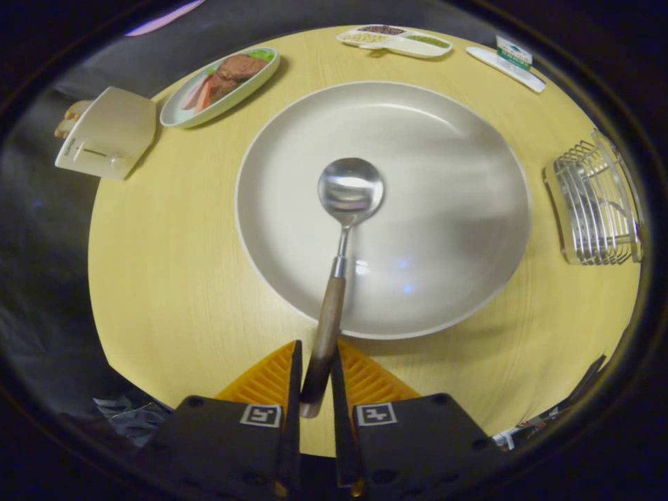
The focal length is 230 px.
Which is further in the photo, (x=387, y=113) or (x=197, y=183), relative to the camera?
(x=197, y=183)

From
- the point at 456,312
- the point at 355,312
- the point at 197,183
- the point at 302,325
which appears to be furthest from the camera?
the point at 197,183

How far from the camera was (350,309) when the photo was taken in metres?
0.15

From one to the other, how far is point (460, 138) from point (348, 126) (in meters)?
0.10

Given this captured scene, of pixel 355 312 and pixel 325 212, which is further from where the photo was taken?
pixel 325 212

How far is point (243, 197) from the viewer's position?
0.16 m

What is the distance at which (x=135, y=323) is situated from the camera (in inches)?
7.62

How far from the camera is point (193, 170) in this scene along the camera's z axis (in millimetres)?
210

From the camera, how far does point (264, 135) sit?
0.16 m

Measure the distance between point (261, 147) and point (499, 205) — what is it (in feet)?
0.64

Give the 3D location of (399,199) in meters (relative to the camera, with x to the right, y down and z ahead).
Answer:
(0.050, -0.044, 0.163)

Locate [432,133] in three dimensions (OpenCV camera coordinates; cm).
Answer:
(8.5, -11.5, 15.7)

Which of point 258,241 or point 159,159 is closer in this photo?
point 258,241

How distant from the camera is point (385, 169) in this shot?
0.547 feet

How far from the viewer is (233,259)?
0.614 ft

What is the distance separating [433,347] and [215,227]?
0.23m

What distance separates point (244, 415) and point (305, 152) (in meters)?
0.20

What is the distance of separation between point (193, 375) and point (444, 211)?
0.998 ft

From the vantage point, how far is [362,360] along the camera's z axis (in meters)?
0.11

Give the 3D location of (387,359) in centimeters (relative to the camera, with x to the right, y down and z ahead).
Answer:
(4.4, 9.6, 15.6)

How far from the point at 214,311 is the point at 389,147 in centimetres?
22.6

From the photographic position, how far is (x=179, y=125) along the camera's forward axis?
0.20 metres

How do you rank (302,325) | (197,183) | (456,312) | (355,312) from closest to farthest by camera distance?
(456,312) → (355,312) → (302,325) → (197,183)
